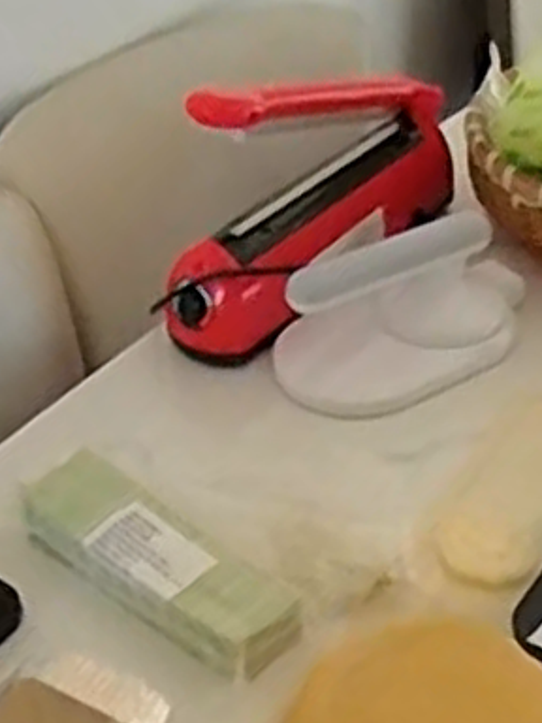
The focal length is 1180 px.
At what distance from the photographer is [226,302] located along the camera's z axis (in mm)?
834

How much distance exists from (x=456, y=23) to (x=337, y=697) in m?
1.182

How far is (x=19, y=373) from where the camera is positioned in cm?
90.9

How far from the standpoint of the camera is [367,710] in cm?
57.4

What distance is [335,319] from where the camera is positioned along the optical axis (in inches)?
35.64

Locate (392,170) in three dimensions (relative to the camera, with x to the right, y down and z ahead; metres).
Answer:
(0.098, -0.152, 0.949)

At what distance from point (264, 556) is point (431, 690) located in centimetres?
13.5

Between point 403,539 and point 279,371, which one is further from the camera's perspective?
point 279,371

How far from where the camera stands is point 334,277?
2.626 ft

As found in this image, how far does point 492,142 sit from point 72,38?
2.783ft

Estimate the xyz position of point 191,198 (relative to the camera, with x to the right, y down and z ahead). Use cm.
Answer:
(-6.5, -13.3, 98.6)

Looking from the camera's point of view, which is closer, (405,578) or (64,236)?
(405,578)

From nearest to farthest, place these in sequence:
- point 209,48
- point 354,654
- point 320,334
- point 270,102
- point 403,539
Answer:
point 354,654
point 403,539
point 270,102
point 320,334
point 209,48

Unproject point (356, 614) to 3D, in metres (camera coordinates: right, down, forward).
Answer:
(0.048, 0.141, 0.649)

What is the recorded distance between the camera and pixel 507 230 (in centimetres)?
91.9

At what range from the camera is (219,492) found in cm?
72.0

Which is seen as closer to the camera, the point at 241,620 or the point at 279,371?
the point at 241,620

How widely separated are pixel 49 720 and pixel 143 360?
40.1cm

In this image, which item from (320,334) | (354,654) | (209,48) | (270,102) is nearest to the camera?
(354,654)

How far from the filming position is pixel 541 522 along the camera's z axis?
0.696 meters

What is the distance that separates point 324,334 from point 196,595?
0.311 meters

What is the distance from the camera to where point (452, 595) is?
657mm

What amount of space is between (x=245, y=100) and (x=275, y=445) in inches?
8.79
